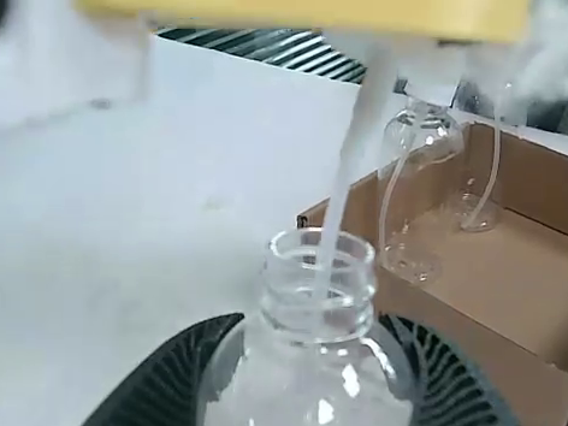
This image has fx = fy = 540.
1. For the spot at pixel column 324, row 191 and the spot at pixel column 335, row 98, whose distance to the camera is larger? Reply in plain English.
The spot at pixel column 335, row 98 is farther.
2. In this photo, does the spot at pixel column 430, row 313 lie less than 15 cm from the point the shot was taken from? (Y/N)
N.
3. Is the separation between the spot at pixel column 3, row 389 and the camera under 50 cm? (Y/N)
Y.
